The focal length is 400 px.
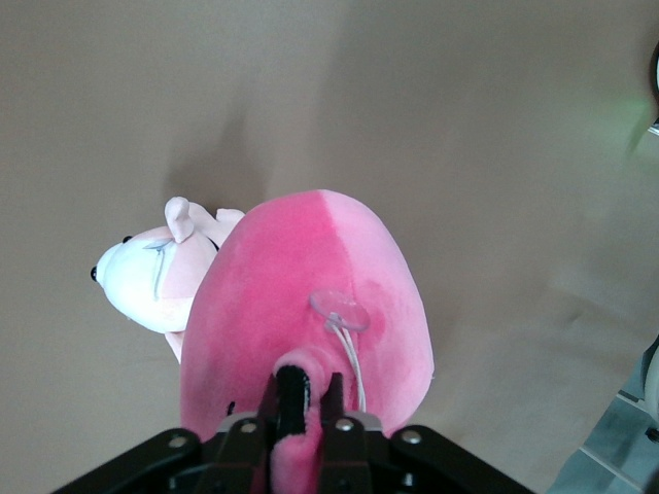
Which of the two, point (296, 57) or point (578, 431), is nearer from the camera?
point (296, 57)

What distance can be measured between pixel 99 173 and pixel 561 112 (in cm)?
58.3

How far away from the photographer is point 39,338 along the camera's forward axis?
532 millimetres

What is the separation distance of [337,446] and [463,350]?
569 mm

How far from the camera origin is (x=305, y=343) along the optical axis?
15.4cm

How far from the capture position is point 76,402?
1.883 ft

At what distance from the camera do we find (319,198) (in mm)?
191

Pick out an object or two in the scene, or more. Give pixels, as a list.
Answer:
- small clear suction cup (340, 306)

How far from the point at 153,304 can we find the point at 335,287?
250mm

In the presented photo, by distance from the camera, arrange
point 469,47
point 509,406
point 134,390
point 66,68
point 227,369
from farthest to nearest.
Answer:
point 509,406, point 134,390, point 469,47, point 66,68, point 227,369

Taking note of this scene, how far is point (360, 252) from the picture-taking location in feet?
0.572

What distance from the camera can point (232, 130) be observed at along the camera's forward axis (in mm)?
471

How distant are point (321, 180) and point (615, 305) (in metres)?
0.513

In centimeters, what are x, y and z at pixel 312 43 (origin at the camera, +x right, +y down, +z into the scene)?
(-2.2, -23.3, 45.0)

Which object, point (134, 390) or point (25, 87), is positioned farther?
point (134, 390)

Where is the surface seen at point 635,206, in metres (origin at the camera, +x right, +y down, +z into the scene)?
(0.443, -0.062, 0.575)

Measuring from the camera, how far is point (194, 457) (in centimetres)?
10.8

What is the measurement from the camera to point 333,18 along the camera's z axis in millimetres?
444
